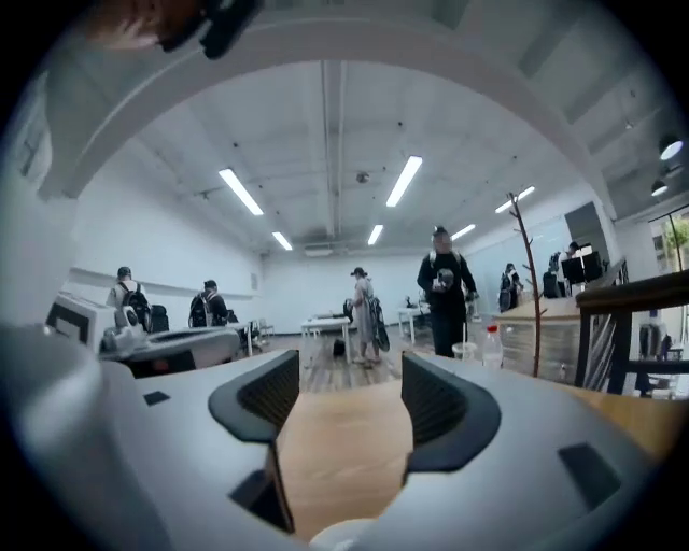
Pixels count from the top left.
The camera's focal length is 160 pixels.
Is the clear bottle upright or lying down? The clear bottle is standing upright.
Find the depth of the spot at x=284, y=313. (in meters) about 5.94 m
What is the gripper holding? Nothing; it's empty.
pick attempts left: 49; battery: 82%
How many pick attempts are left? There are 49 pick attempts left.
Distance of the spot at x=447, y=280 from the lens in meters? about 1.42 m
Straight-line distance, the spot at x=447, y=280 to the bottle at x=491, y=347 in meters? about 1.16 m
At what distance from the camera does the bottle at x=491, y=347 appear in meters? about 0.39 m
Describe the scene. A wide fisheye view shows a white-walled room with long ceiling lights, white tables and a wooden floor. Several people are standing around, some wearing backpacks, and one person in dark clothes is nearer the camera. In front are the gripper's two dark ridged fingers over a wooden surface, with a clear bottle and a bare branch-like pole to the right.
